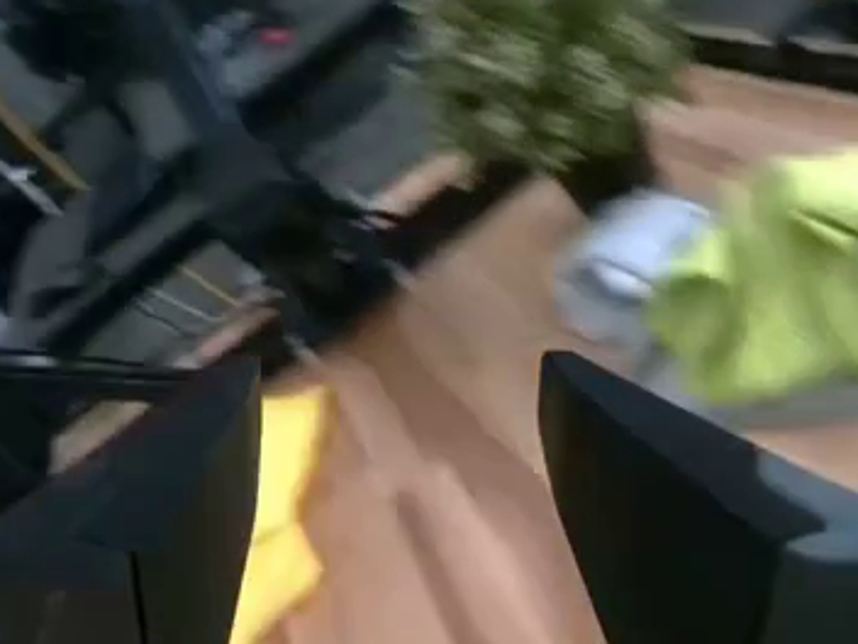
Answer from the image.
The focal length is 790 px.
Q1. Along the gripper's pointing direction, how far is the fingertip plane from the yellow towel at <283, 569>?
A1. Approx. 29.9 cm

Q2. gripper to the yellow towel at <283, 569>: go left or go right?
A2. Left

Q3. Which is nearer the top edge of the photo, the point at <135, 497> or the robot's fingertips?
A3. The robot's fingertips

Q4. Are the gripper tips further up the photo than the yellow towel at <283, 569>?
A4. Yes

